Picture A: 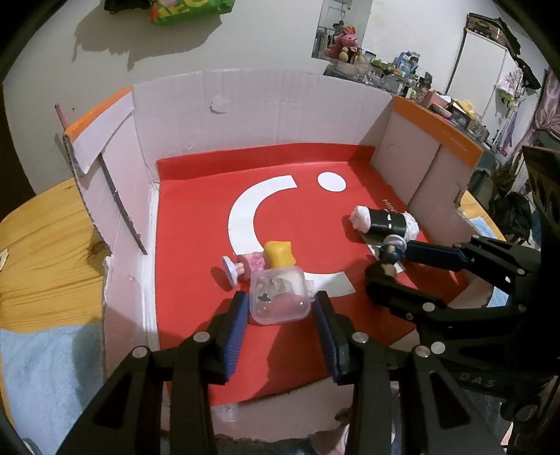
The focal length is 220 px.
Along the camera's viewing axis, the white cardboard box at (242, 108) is 6.4 inches out.
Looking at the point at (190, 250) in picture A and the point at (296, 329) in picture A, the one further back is the point at (190, 250) in picture A.
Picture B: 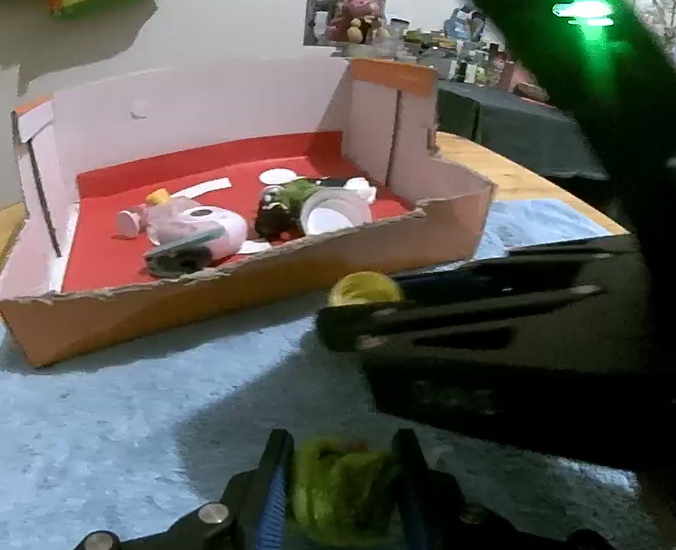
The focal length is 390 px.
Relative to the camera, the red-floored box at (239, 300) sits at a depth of 7.0 inches.
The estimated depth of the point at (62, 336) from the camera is 5.5 inches.
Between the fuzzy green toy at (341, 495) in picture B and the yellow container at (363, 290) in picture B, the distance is 3.8 inches.
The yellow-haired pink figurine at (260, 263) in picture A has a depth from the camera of 5.3 inches.
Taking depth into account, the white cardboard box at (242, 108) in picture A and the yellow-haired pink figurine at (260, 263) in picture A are 5.4 inches apart.
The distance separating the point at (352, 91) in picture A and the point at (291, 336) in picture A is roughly 9.0 inches.
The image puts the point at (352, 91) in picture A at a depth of 6.8 inches.
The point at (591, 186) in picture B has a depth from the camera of 48.2 inches.
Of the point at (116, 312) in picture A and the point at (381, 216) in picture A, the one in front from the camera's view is the point at (116, 312) in picture A.
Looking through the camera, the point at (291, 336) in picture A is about 4.6 inches away.
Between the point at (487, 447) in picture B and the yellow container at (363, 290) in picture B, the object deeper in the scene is the yellow container at (363, 290) in picture B.
